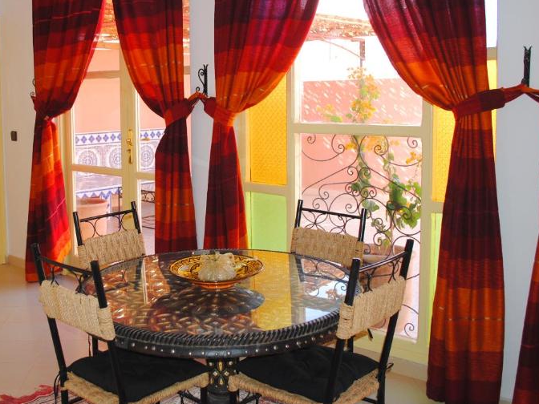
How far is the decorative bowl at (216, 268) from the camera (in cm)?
259.8
